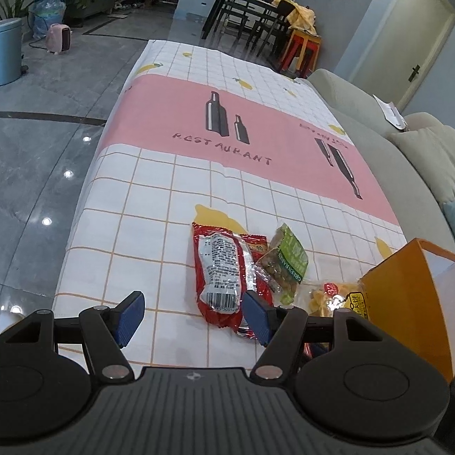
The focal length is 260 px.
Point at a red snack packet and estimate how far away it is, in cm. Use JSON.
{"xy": [225, 256], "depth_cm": 24.1}
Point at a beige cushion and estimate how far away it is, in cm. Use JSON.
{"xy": [418, 212], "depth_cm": 52.1}
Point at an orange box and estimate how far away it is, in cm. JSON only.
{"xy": [406, 302], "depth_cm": 21.7}
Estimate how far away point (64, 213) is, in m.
0.693
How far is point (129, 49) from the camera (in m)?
1.579
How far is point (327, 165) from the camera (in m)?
0.464
